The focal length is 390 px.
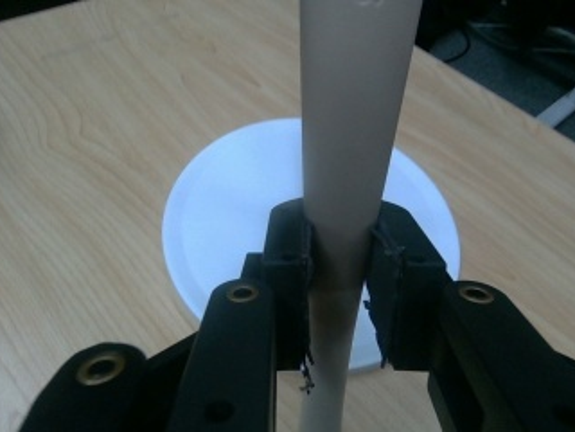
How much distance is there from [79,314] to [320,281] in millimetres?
200

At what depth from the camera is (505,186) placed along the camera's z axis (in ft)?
1.081

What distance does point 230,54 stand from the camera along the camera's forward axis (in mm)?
409

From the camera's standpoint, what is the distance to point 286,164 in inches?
12.21

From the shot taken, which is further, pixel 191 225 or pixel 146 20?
pixel 146 20

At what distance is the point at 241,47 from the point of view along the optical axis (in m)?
0.418

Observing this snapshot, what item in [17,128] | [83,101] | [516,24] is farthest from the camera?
[516,24]

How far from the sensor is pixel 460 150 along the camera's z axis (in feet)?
1.151

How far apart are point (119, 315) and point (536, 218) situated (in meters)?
0.319

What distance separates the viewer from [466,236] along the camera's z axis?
0.970 ft

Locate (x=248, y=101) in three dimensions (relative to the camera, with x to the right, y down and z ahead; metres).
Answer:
(-0.036, -0.107, 0.368)

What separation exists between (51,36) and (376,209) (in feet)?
1.470

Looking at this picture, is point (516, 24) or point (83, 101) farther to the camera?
point (516, 24)

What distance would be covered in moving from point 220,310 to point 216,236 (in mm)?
201

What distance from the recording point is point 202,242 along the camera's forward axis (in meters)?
0.262

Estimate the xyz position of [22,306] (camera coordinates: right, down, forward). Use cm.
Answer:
(-16.0, 5.5, 23.9)

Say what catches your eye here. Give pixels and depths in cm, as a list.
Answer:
- handle [353,117]: 6.8 cm

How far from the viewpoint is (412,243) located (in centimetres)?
8.0
